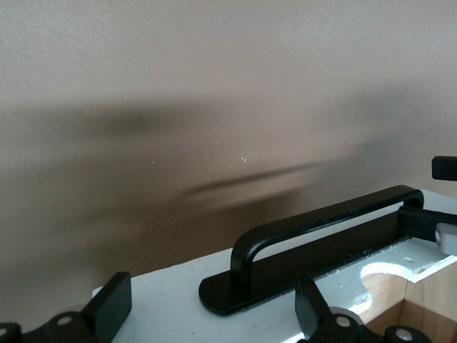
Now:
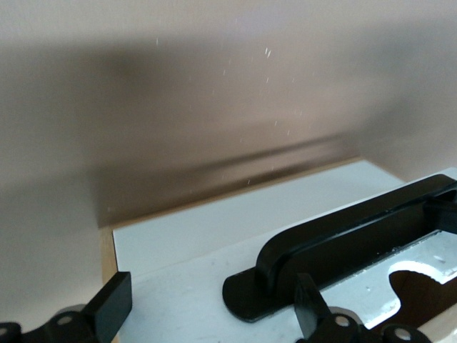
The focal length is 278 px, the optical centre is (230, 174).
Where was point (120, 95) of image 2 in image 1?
[123, 207]
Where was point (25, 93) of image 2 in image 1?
[49, 214]
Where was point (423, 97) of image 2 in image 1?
[385, 177]
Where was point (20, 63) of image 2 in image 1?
[48, 194]
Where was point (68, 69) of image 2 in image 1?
[83, 194]
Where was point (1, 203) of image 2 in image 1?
[18, 303]
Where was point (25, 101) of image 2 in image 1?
[48, 220]
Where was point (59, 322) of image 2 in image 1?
on the gripper
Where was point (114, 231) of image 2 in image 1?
hidden
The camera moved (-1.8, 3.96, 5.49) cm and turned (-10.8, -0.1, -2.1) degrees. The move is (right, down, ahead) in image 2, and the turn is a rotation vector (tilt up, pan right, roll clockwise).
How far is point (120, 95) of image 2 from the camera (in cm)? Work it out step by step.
Same point in image 1: (123, 207)
Lens distortion: small
Without the rotation = (123, 207) rotated by (10.8, 0.1, 2.1) degrees = (124, 150)
Parallax in y = 150 - 95 = 55 px
Pixels from centre = 150 - 174 = -24 px
Depth = (focal length · move down - pixels from centre · move ahead) / parallax = (278 · 3.96 - (-24) · 5.49) / 55 = (1100.88 - (-131.76)) / 55 = 1232.64 / 55 = 22.4 cm
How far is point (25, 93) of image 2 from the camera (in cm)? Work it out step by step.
Same point in image 1: (49, 214)
Lens distortion: small
Without the rotation = (49, 214) rotated by (10.8, 0.1, 2.1) degrees = (51, 155)
Parallax in y = 155 - 93 = 62 px
Pixels from centre = 155 - 174 = -19 px
Depth = (focal length · move down - pixels from centre · move ahead) / parallax = (278 · 3.96 - (-19) · 5.49) / 62 = (1100.88 - (-104.31)) / 62 = 1205.19 / 62 = 19.4 cm
